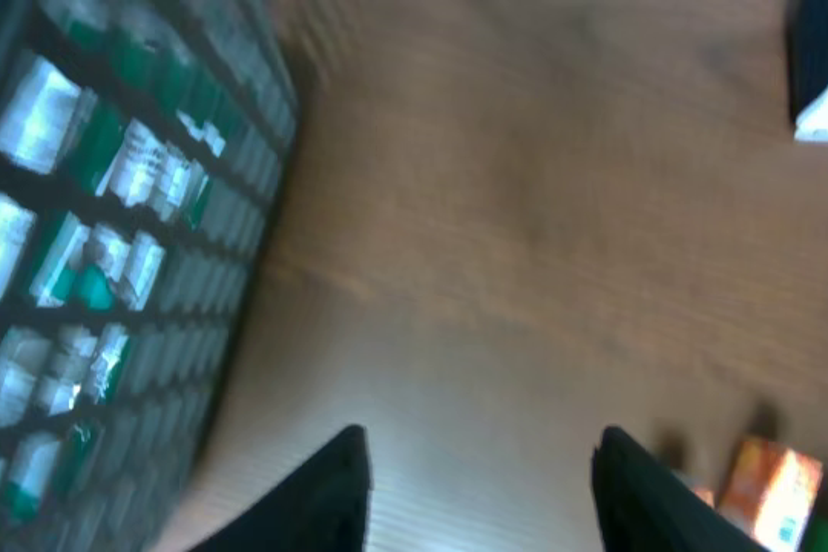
From the fingertips, the distance to the green-lidded jar at (66, 235) comes to 0.140 m.
